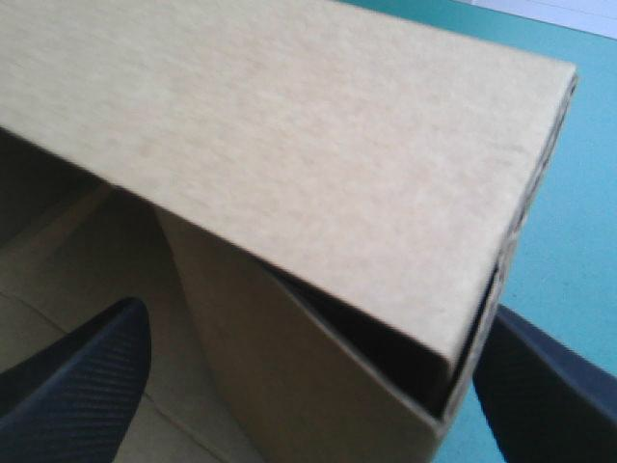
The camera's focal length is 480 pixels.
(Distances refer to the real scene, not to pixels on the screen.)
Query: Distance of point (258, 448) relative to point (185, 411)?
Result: 4.4 centimeters
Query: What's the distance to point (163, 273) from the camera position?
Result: 30.5 centimeters
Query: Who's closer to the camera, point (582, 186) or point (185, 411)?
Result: point (185, 411)
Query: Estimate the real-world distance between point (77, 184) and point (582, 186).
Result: 36.6 centimeters
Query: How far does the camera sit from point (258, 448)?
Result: 23.5 centimeters
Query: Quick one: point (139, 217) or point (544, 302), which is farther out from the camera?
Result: point (139, 217)
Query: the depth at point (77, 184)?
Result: 36.1 centimeters
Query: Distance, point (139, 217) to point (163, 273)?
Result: 5.4 centimeters
